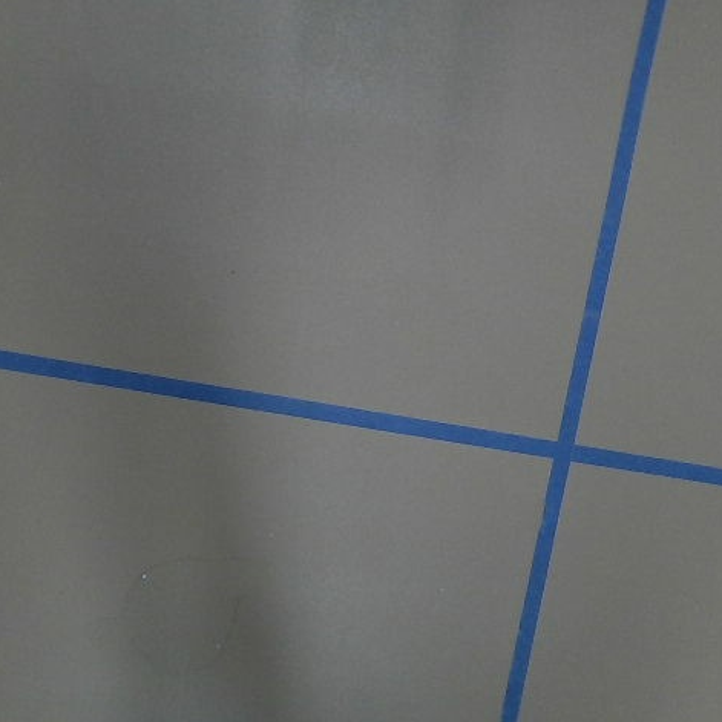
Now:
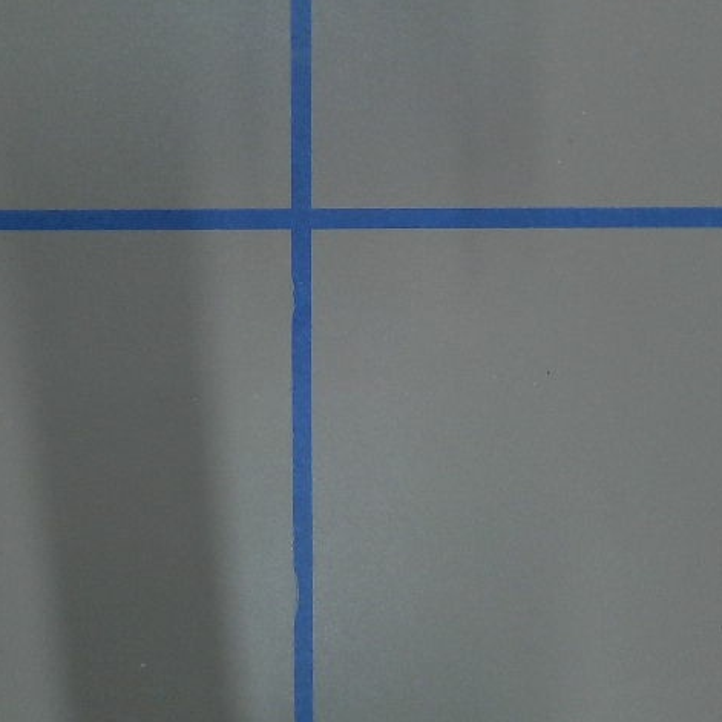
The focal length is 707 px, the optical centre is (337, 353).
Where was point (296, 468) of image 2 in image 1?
[515, 659]
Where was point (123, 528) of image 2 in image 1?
[355, 690]
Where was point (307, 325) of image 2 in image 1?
[550, 541]
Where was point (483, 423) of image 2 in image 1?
[678, 644]
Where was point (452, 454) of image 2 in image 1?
[648, 666]
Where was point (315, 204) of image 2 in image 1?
[578, 441]
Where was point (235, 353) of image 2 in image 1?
[484, 554]
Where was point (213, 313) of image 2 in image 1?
[473, 518]
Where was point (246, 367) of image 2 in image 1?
[491, 568]
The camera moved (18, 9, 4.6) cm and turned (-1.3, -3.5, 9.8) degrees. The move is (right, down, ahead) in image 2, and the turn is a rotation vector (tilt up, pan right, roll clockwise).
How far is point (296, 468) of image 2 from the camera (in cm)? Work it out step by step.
Match in image 1: (515, 659)
Lens distortion: small
Without the rotation = (515, 659) rotated by (1.3, 3.5, -9.8) degrees = (609, 607)
Shift in x = 609 - 296 = 313 px
Pixels from centre = 609 - 337 = 272 px
Depth = (focal length * move right - pixels from centre * move ahead) / shift = (707 * 18 - 272 * 4.6) / 313 = (12726 - 1251.2) / 313 = 11474.8 / 313 = 36.7 cm
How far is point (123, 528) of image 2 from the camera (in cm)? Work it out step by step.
Match in image 1: (355, 690)
Lens distortion: small
Without the rotation = (355, 690) rotated by (1.3, 3.5, -9.8) degrees = (453, 661)
Shift in x = 453 - 123 = 330 px
Pixels from centre = 453 - 337 = 116 px
Depth = (focal length * move right - pixels from centre * move ahead) / shift = (707 * 18 - 116 * 4.6) / 330 = (12726 - 533.6) / 330 = 12192.4 / 330 = 36.9 cm
